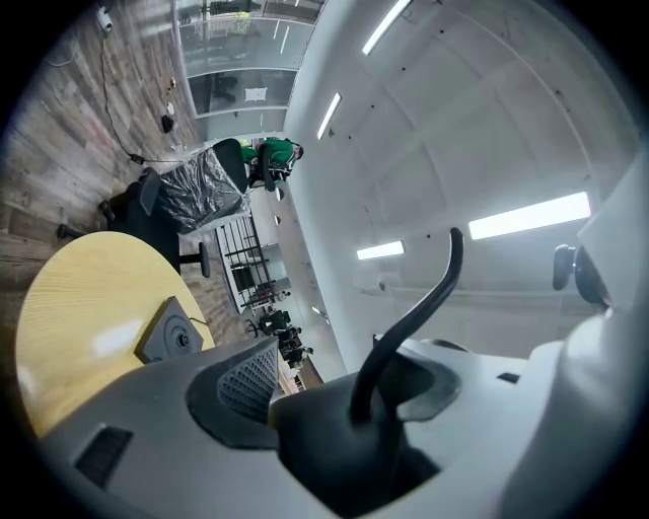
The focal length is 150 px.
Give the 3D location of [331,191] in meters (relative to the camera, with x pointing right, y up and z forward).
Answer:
(0.168, 2.231, 4.722)

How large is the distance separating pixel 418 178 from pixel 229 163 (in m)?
3.049

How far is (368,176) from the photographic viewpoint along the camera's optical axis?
3545 mm

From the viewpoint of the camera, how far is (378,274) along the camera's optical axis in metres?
4.105

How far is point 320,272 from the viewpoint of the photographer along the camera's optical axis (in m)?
4.471

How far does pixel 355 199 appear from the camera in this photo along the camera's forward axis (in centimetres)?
412.4

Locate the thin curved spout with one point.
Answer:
[427, 303]

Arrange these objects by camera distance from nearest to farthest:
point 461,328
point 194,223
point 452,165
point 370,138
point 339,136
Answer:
point 194,223 → point 452,165 → point 461,328 → point 370,138 → point 339,136

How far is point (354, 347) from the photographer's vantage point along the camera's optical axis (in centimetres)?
477.1

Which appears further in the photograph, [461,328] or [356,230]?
[356,230]

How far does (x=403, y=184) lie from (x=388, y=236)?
1.228m

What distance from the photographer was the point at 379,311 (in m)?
4.285

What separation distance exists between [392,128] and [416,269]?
307.5 centimetres

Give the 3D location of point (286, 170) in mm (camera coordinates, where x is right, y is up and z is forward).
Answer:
(-450, 1015, 1575)

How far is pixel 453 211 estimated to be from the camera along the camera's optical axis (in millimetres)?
2055

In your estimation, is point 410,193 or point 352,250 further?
point 352,250

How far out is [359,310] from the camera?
4964 millimetres

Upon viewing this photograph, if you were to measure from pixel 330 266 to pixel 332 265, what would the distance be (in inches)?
3.18
